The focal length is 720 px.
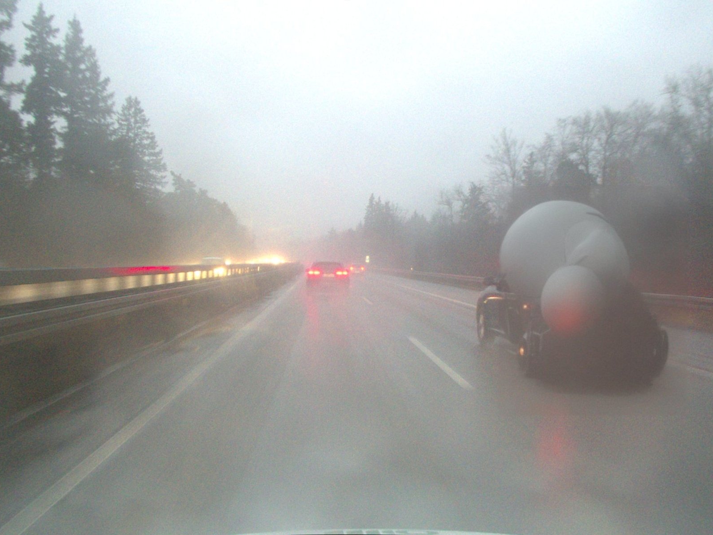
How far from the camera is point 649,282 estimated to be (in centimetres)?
929

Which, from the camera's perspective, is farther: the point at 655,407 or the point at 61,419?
the point at 655,407

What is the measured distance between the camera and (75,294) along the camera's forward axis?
1154cm

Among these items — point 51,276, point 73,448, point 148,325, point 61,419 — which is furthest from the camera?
point 148,325

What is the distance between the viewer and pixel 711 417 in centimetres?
914

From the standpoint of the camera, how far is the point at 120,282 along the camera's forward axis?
1440 centimetres

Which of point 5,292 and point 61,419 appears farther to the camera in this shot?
point 5,292

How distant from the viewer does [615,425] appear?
9073 millimetres

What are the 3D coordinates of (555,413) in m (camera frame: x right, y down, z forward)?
(2.53, 1.77, 9.19)

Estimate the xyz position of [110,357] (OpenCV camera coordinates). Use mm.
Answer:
(-3439, 1194, 10007)

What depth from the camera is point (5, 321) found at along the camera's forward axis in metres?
8.82

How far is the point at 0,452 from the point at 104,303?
7.37 meters

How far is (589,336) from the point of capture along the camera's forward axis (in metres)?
9.25

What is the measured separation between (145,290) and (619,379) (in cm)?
1039

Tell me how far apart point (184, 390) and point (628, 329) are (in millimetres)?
5649

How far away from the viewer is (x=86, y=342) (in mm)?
10538

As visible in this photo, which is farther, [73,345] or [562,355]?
[73,345]

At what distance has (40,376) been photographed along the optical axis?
7410 mm

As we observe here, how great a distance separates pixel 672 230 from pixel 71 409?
7.47 meters

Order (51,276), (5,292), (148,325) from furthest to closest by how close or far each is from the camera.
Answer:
(148,325), (51,276), (5,292)

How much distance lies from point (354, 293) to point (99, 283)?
17298 mm

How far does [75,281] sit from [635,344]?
27.7ft

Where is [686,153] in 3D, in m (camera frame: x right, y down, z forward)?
(4.19, -1.38, 9.22)
